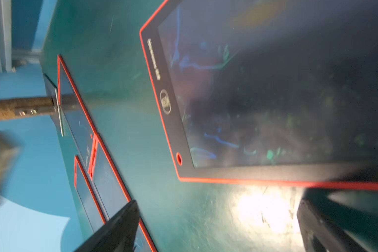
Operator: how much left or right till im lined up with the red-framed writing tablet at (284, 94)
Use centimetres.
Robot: right: 3.4
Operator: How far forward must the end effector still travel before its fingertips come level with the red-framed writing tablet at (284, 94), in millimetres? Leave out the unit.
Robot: 27
